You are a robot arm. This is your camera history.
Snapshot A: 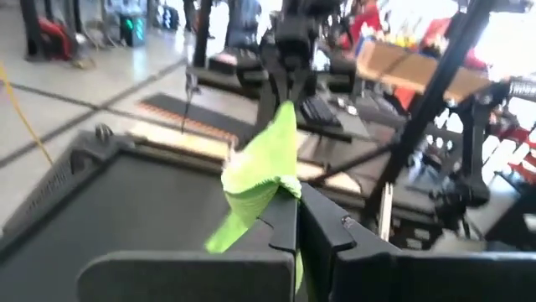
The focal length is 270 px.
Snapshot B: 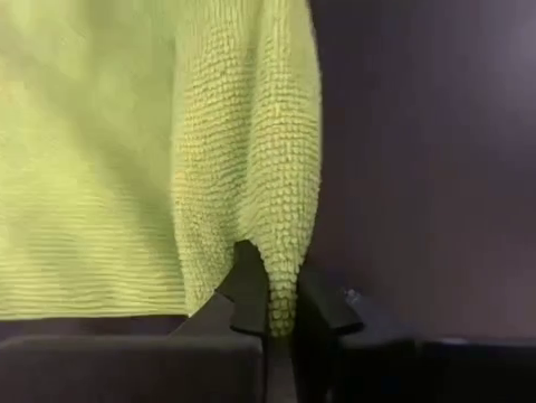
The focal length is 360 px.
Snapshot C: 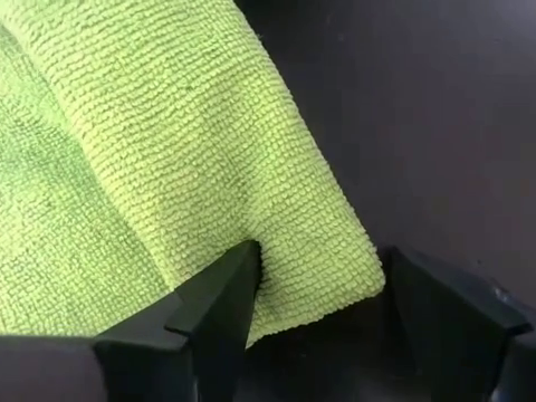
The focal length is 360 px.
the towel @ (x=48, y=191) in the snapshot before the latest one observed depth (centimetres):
12.5
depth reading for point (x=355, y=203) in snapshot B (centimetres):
13.5
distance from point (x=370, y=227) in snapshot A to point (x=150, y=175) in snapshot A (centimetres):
59.0
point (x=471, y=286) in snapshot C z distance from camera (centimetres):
7.5
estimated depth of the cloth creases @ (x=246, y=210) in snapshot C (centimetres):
10.0
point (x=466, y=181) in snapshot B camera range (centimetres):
14.1
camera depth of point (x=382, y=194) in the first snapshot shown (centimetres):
75.5
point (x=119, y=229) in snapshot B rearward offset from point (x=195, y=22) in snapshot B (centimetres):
2.7
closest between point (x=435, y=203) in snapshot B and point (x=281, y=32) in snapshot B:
point (x=281, y=32) in snapshot B
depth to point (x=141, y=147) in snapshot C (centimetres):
9.4
